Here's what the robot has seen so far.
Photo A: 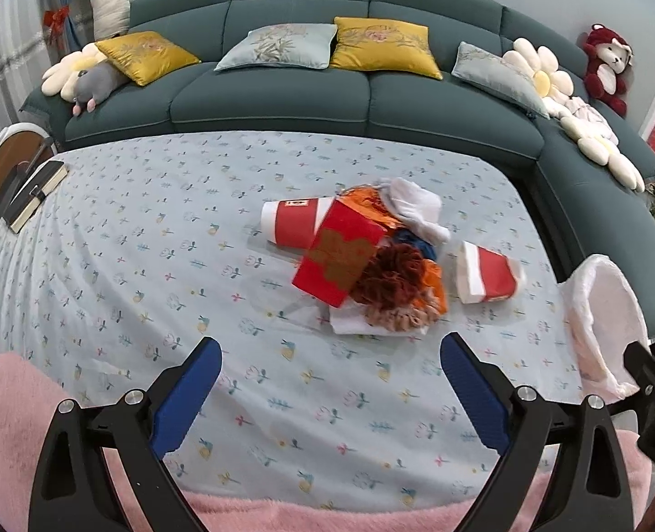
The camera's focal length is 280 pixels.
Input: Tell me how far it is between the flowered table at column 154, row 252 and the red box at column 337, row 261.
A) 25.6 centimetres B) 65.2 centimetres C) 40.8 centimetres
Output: A)
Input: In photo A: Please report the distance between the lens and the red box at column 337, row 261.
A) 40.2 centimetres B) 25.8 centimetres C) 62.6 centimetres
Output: B)
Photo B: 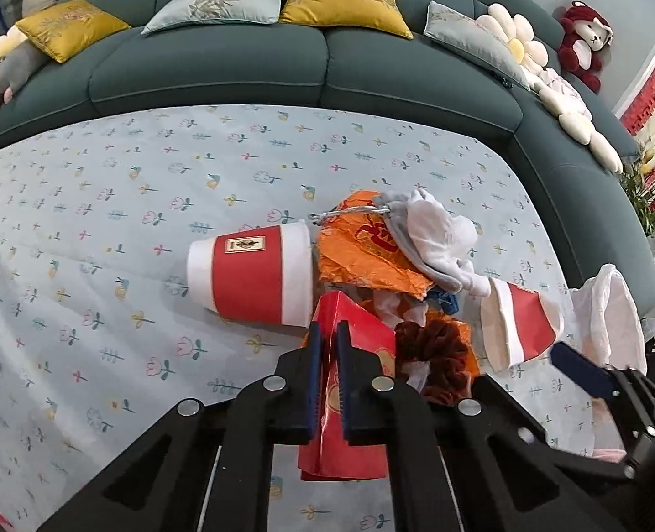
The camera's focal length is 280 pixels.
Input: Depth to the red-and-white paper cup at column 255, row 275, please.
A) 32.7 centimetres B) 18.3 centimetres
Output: B)
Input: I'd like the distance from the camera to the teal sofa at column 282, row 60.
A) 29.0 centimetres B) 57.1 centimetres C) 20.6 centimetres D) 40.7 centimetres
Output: B)
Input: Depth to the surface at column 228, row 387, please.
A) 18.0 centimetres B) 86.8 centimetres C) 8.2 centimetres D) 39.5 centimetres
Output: A)
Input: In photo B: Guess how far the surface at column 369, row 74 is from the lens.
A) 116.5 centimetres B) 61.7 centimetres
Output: B)
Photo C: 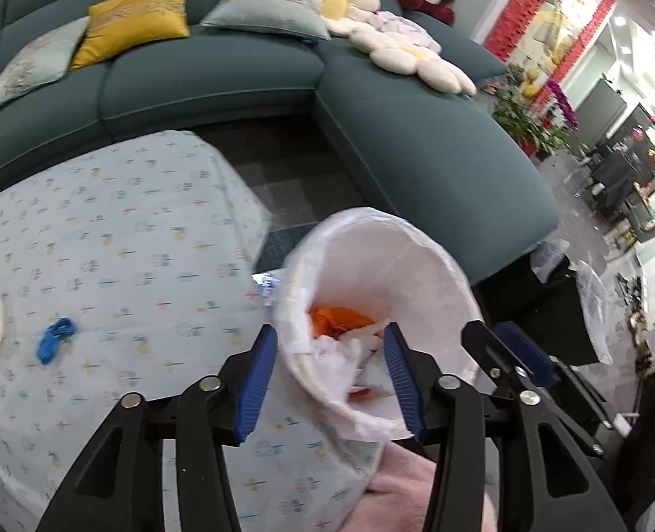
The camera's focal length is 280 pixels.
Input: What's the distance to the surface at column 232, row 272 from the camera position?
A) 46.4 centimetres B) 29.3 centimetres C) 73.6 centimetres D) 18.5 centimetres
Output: B)
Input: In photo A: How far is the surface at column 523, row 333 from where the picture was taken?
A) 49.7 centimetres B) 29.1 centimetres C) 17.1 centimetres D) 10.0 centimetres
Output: B)
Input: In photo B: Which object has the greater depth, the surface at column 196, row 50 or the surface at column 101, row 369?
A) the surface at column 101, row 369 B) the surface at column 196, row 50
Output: B)
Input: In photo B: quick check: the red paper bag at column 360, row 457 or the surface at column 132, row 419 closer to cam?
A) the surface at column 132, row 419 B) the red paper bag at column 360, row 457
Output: B)
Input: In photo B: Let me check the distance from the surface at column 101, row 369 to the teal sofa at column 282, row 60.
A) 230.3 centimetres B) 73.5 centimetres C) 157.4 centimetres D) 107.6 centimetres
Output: B)
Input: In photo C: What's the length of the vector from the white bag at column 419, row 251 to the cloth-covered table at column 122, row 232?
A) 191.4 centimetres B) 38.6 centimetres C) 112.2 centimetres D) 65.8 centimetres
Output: B)
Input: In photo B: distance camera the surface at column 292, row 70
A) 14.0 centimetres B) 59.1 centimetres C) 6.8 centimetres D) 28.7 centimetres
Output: B)
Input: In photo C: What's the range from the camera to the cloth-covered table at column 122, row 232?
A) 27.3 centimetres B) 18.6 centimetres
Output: A)
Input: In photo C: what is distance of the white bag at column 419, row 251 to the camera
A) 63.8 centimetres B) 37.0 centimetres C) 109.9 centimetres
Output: B)
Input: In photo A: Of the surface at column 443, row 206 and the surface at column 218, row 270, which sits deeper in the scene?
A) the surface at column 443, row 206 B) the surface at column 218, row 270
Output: A)
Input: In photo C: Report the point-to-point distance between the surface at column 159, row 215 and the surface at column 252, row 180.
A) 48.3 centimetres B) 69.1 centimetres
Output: B)
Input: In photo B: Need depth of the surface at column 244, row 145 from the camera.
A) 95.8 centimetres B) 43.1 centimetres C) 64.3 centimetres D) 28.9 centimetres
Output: D)
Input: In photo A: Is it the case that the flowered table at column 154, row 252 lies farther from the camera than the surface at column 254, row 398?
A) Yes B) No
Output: A)
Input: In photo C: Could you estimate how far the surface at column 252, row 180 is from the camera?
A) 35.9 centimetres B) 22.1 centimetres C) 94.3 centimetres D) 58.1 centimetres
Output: C)
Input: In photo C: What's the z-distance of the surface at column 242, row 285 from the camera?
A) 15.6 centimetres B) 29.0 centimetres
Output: B)
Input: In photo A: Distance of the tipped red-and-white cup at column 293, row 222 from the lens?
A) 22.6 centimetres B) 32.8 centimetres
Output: B)
